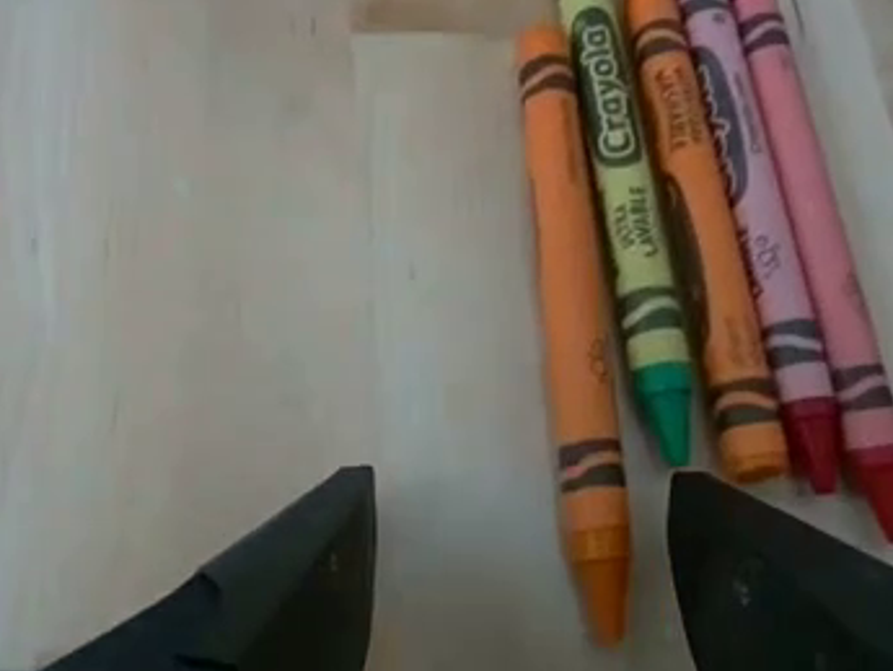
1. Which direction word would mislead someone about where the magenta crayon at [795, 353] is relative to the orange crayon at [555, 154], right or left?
Left
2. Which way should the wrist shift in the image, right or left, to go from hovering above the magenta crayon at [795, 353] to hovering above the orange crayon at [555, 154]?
Left
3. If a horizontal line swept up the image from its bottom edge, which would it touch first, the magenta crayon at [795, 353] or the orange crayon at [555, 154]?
The magenta crayon
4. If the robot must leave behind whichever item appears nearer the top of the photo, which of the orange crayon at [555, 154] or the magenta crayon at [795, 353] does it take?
The magenta crayon
